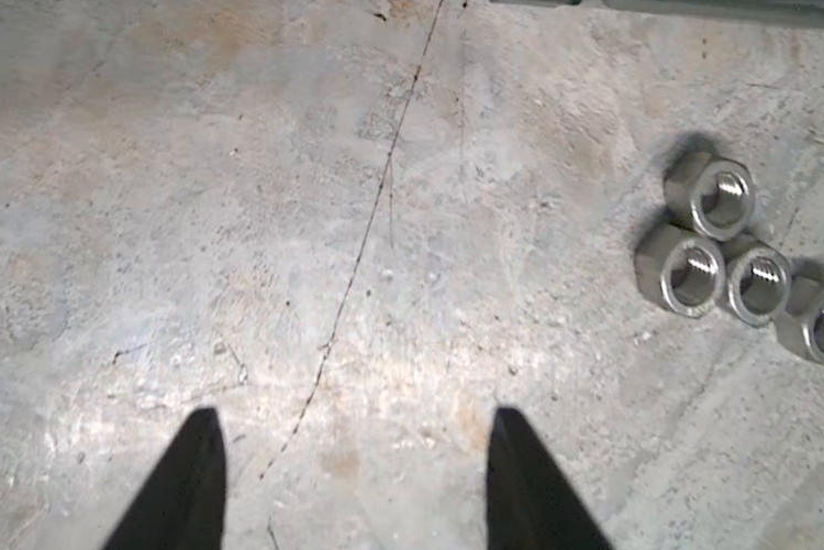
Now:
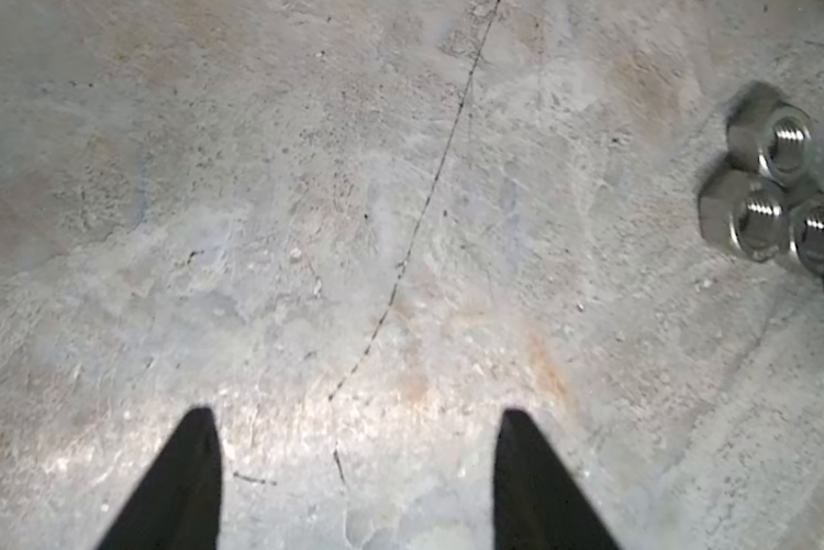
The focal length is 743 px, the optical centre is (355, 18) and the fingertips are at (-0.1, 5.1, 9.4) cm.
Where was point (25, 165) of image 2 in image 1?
out of view
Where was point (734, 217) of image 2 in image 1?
[668, 275]
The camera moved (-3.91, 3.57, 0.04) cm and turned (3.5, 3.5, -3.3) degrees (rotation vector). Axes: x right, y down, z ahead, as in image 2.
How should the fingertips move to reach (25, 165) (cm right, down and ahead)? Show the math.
Match in image 1: out of view, so can't triangulate
Depth by eye ~ 17.7 cm
Right of the camera ~ -7.9 cm
Down from the camera ~ 3.3 cm
Offset = (right, down, depth) - fingertips = (-7.9, 3.3, 17.7) - (-0.1, 5.1, 9.4) = (-7.8, -1.8, 8.3) cm
Between the fingers? no
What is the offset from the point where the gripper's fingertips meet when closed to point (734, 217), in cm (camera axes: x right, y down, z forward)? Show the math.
Match in image 1: (668, 275)
Lens distortion: small
With the camera's turn undone = (668, 275) rotated by (-3.5, -3.5, 3.3) degrees = (606, 337)
Shift in x = 606 - 734 = -128 px
Pixels from centre = 606 - 355 = 251 px
Depth = (focal length * move right - pixels from centre * move ahead) / shift = (743 * (-3.91) - 251 * 0.04) / (-128) = (-2905.13 - 10.04) / (-128) = -2915.17 / (-128) = 22.8 cm
Right of the camera ~ 11.7 cm
Down from the camera ~ 5.7 cm
Offset = (right, down, depth) - fingertips = (11.7, 5.7, 22.8) - (-0.1, 5.1, 9.4) = (11.8, 0.6, 13.4) cm
Between the fingers? no
